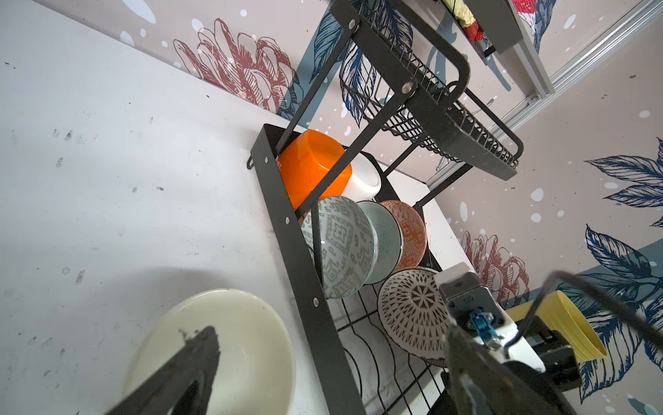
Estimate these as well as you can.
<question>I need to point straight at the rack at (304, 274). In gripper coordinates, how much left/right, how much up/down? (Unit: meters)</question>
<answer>Left: 0.026 meters; down: 0.094 meters</answer>
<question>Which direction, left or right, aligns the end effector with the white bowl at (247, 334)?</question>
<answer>Left</answer>
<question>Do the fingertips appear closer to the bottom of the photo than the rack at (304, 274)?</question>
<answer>Yes</answer>
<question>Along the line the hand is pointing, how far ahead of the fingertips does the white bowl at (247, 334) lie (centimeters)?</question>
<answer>7.7 centimeters</answer>
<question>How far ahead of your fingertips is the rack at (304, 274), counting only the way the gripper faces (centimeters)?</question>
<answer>13.7 centimeters</answer>
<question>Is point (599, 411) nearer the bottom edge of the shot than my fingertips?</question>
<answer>Yes</answer>
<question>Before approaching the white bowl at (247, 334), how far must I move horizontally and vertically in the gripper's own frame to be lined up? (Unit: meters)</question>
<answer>Left: 0.072 meters; down: 0.105 meters</answer>
